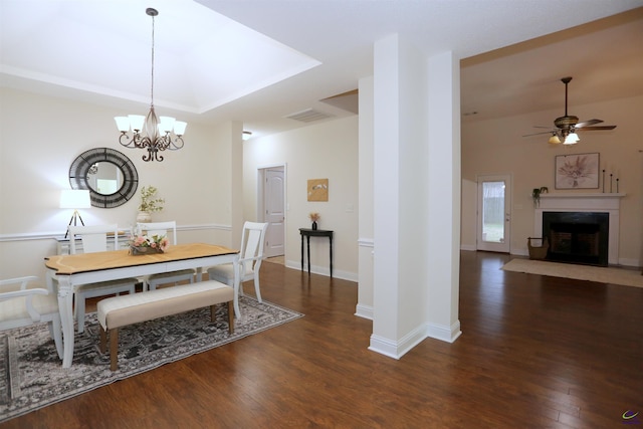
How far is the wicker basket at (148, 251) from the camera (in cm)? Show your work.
Endpoints: (129, 251), (163, 250)
Physical span: about 34.1 cm
Span in the image = sqrt((163 - 129)^2 + (251 - 250)^2) = 34 px
Focal length: about 320 px
Distance = focal length * physical span / span in the image = 320 * 34.1 / 34 = 320.9 cm
